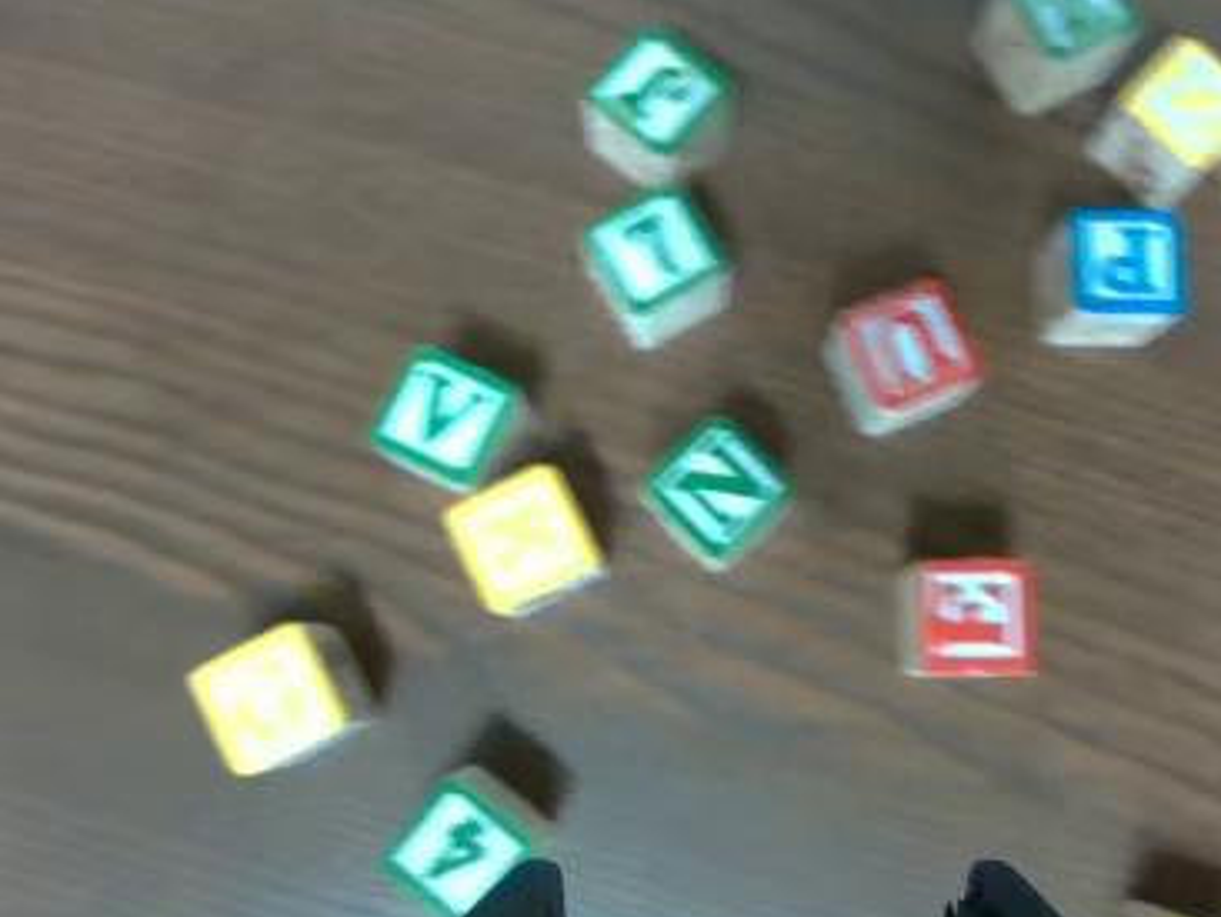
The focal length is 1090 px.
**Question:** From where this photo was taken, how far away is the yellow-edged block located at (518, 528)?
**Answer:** Estimated at 28.2 centimetres.

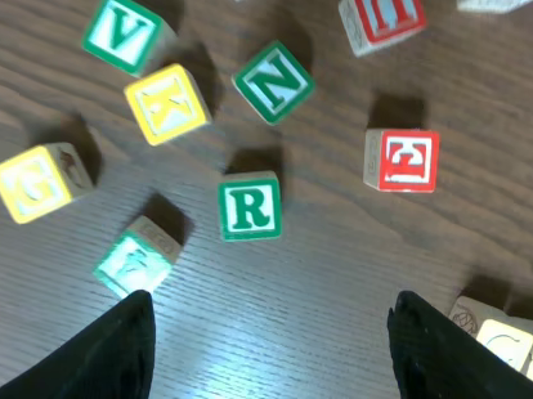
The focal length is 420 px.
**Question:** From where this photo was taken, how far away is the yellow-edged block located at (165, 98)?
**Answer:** Estimated at 19.8 centimetres.

